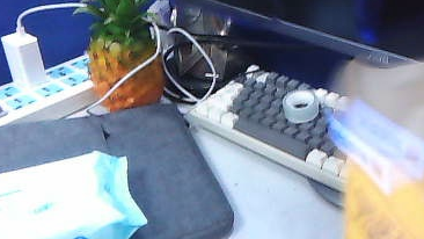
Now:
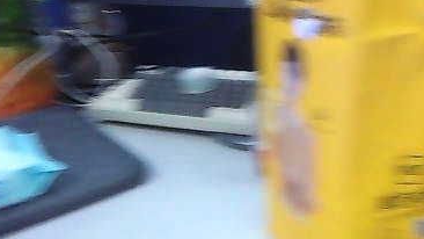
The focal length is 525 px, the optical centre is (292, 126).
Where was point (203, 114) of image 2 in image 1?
[299, 156]
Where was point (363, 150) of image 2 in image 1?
out of view
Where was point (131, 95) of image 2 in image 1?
[233, 108]
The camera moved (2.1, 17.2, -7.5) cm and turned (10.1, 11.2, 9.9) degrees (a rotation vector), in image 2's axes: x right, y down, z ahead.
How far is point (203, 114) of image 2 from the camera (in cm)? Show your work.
Match in image 1: (299, 156)
Lens distortion: small
Without the rotation = (299, 156) rotated by (-10.1, -11.2, -9.9) degrees = (208, 259)
Shift in y = 259 - 114 = 145 px
Pixels from centre = 259 - 126 = 133 px
Depth = (focal length · move down - pixels from centre · move ahead) / shift = (525 · 17.2 - 133 · (-7.5)) / 145 = (9030 - (-997.5)) / 145 = 10027.5 / 145 = 69.2 cm
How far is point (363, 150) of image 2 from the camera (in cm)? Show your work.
Match in image 1: out of view, so can't triangulate
Estimated depth ≈ 32.2 cm
